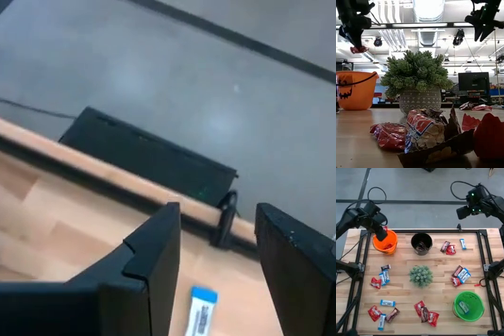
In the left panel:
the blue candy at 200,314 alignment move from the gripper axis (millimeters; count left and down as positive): (6, 241)
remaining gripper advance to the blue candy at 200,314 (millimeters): 188
